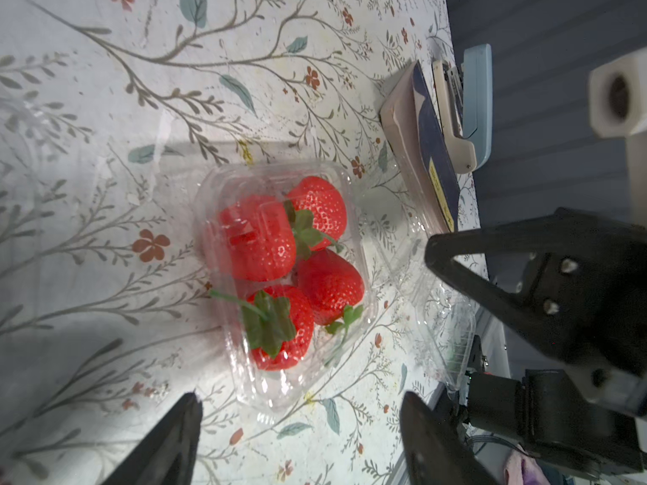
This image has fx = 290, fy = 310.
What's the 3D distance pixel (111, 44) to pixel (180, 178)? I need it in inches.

Approximately 2.2 inches

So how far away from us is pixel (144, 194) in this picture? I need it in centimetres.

Approximately 11.7 centimetres

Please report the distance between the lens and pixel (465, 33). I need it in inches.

Approximately 21.9 inches

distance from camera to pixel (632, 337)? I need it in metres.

Approximately 0.128 metres

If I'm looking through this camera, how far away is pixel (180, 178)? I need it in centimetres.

Approximately 13.0 centimetres

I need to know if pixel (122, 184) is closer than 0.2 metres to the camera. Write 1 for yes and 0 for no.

1

